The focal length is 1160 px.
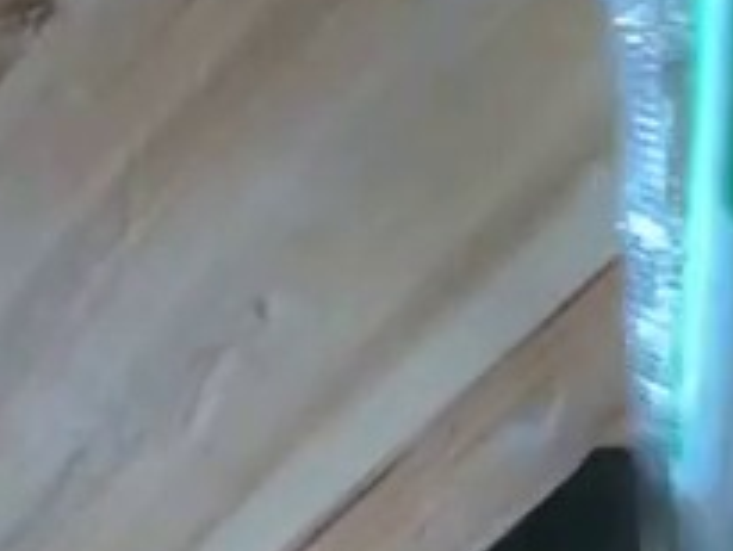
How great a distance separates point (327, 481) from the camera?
0.098m

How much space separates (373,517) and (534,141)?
36 mm

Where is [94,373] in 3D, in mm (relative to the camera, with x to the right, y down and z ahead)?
(-20, 8, 96)

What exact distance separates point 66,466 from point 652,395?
0.155ft

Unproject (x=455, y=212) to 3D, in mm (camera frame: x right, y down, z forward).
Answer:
(7, -5, 86)

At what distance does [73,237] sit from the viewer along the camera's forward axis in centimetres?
9.2

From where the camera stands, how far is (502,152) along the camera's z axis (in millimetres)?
83

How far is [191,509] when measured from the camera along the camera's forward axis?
0.100m

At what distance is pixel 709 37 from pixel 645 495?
0.127ft

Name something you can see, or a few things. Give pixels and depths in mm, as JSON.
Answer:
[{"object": "green toothbrush", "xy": [713, 273], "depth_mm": 84}]

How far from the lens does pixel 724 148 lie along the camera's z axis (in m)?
0.080

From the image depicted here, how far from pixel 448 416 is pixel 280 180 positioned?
2.3 cm

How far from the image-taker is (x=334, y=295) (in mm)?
90

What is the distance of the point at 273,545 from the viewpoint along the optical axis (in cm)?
10.2

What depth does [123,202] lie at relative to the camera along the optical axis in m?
0.090

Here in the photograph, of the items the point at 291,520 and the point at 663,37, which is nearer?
the point at 663,37
